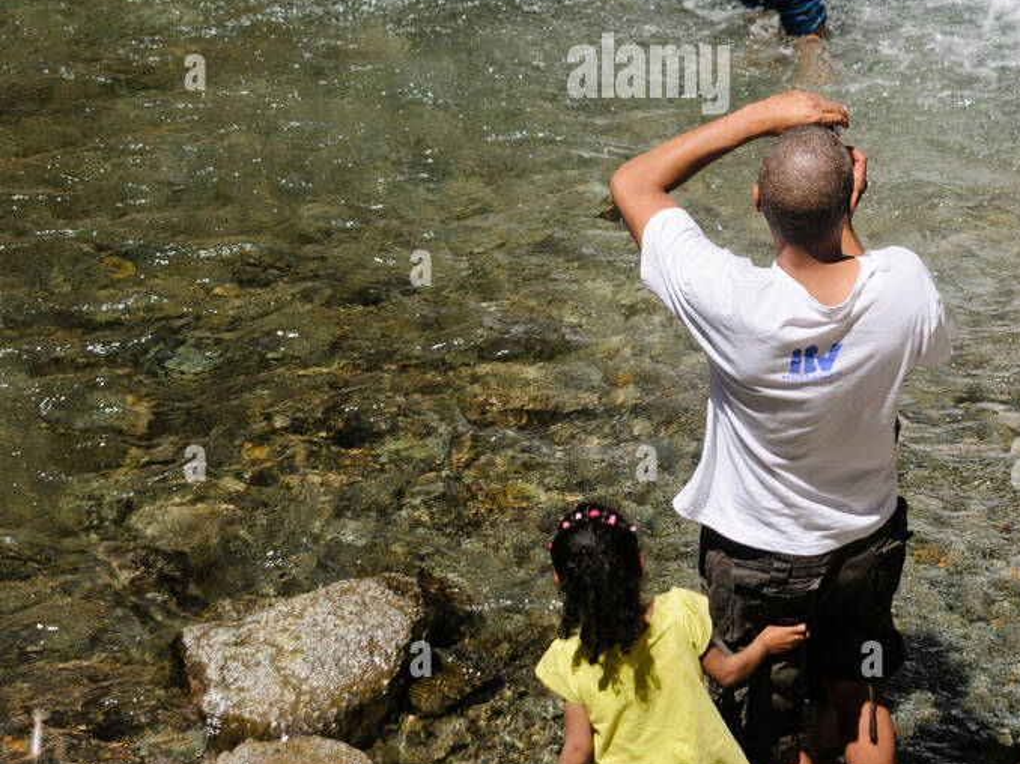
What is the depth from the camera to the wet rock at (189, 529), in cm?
475.0
